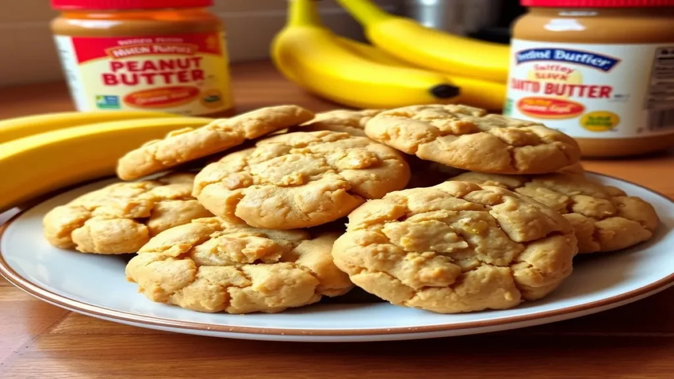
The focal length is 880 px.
- length the cookie seen at [455, 248] please
(in mm) Use a full sentence.
- The length of the cookie seen at [455, 248] is about 73 millimetres.
- For the log: distance between the stack of cookies seen at [388, 189] and the cookie seen at [455, 248]? (in mm) Use a full sentence.
- The stack of cookies seen at [388, 189] and the cookie seen at [455, 248] are 33 millimetres apart.
- I need to know which of the jar label seen at [148, 73] and the cookie seen at [455, 248] is farther from the camera. Use a full sentence.
- Looking at the jar label seen at [148, 73] and the cookie seen at [455, 248], the one further back is the jar label.
- Give the depth of the stack of cookies relative to the camera. (in mm) Use a full sentence.
- The stack of cookies appears at a camera distance of 283 millimetres.
